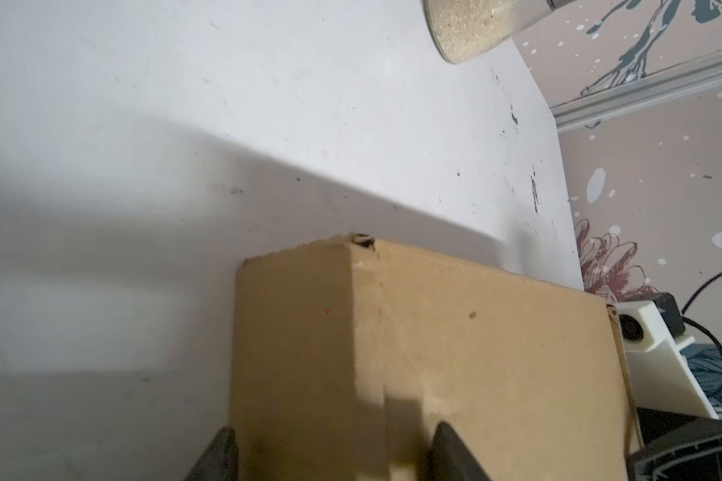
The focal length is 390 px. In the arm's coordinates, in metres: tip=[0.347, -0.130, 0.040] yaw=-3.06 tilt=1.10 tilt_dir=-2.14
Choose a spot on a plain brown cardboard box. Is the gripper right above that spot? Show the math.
Plain brown cardboard box: at (389, 339)
Where the gripper would land: (328, 444)
Offset right in the picture ≈ -0.001 m
Offset up in the picture ≈ 0.022 m
Picture right, in the arm's axes = (cos(yaw), sin(yaw)) = (cos(-3.06), sin(-3.06)) = (-0.997, -0.082)
Picture up, in the arm's axes = (-sin(yaw), cos(yaw)) = (0.082, -0.997)
Move = offset right * picture right + offset up * picture up = -0.001 * (-0.997, -0.082) + 0.022 * (0.082, -0.997) = (0.003, -0.022) m
Goal = tip + move = (0.347, -0.130) + (0.003, -0.022) = (0.350, -0.152) m
Length of the move = sqrt(0.003^2 + (-0.022)^2) = 0.022 m
Lined up (within 0.02 m)? 0.022 >= 0.02, so no
